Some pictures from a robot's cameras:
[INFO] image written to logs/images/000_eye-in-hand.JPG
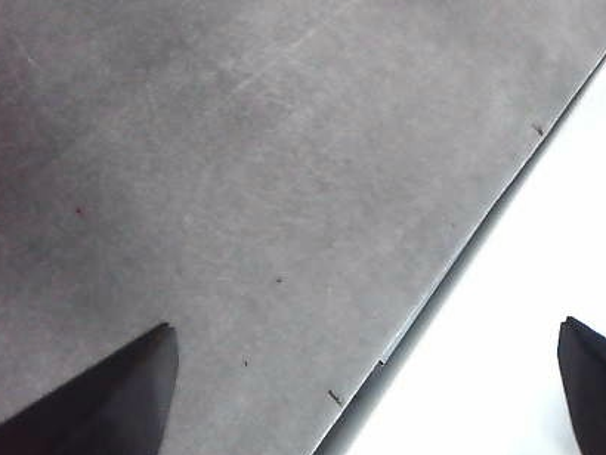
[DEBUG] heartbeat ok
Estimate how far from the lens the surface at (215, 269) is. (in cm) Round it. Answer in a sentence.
From where the picture was taken, the surface at (215, 269) is about 31 cm away.

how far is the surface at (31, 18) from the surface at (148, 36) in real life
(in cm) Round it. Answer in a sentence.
The straight-line distance between the surface at (148, 36) and the surface at (31, 18) is 5 cm.

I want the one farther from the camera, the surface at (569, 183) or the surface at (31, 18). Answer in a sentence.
Of the surface at (569, 183) and the surface at (31, 18), the more distant from the viewpoint is the surface at (569, 183).

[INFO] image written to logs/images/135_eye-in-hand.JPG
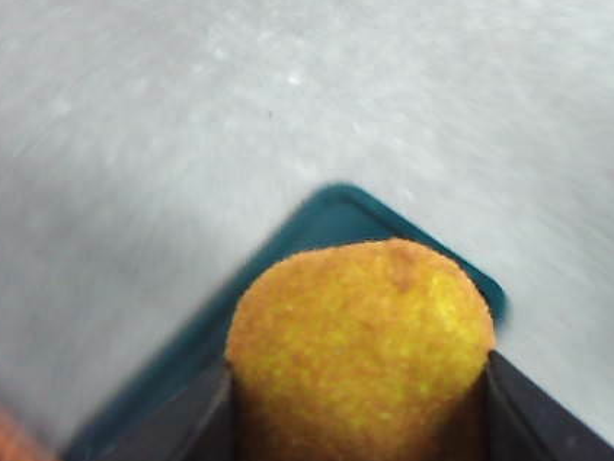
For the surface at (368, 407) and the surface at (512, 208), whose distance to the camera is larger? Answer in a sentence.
In terms of distance to the camera, between the surface at (368, 407) and the surface at (512, 208) the larger belongs to the surface at (512, 208).

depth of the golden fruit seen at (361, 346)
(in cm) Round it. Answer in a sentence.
The distance from the camera to the golden fruit seen at (361, 346) is 11 cm.

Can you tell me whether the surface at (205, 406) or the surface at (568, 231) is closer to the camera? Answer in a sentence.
In the depth comparison of the surface at (205, 406) and the surface at (568, 231), the closer one is the surface at (205, 406).

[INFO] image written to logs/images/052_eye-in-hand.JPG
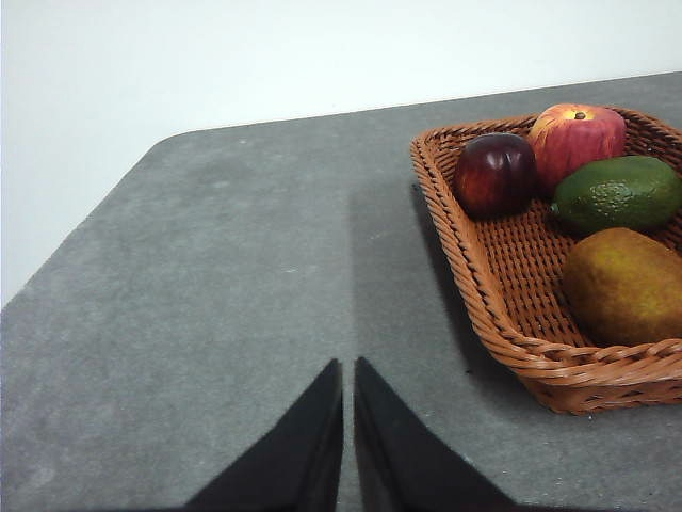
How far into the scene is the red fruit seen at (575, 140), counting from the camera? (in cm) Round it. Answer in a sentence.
The red fruit seen at (575, 140) appears at a camera distance of 35 cm.

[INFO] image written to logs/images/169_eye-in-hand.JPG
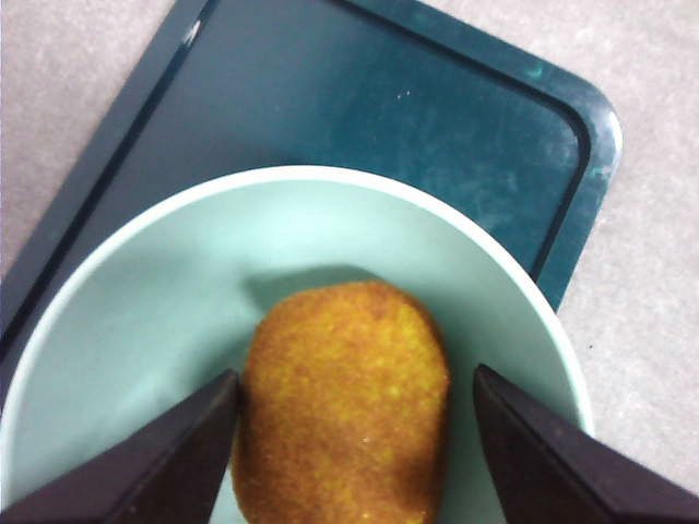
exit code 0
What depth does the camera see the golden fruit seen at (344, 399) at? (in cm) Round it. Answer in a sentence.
The depth of the golden fruit seen at (344, 399) is 12 cm.

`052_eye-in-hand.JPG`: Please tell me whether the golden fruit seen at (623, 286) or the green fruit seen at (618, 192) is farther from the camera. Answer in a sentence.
Of the two, the golden fruit seen at (623, 286) and the green fruit seen at (618, 192), the farther is the green fruit.

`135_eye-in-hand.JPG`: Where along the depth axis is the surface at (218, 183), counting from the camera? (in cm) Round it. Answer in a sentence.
By my estimate, the surface at (218, 183) is 49 cm from the camera.

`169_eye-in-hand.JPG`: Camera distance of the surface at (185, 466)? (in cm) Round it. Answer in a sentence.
The surface at (185, 466) is at a depth of 9 cm.

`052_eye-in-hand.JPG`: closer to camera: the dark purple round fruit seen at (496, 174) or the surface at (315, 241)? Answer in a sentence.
From the camera's viewpoint, the closer of the dark purple round fruit seen at (496, 174) and the surface at (315, 241) is the dark purple round fruit seen at (496, 174).

